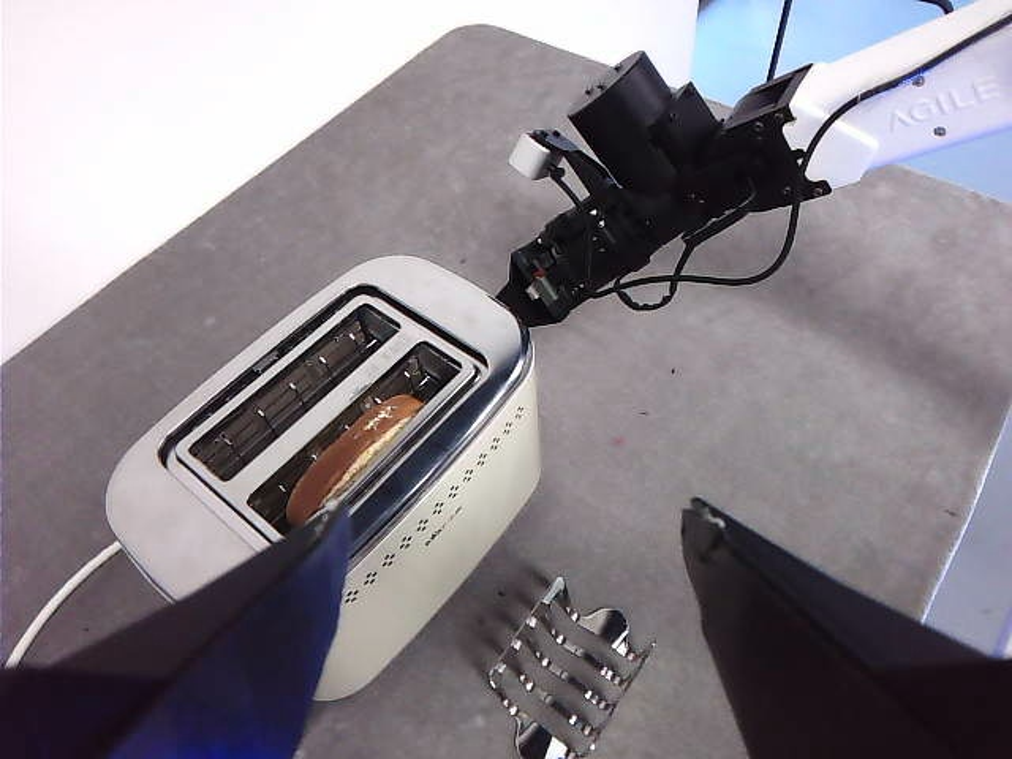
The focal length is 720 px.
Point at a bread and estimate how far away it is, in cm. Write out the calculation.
Position in the image: (373, 430)
Edges: (288, 518), (406, 395)
Size in the image = sqrt((406 - 288)^2 + (518 - 395)^2) = 170 px
Real size: about 9.8 cm
Distance = focal length * real size / size in the image = 720 * 9.8 / 170 = 41.5 cm
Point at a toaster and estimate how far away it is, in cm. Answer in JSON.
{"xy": [198, 494], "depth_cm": 39.3}
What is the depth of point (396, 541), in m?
0.396
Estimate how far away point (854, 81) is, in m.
0.412
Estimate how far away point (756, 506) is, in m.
0.565
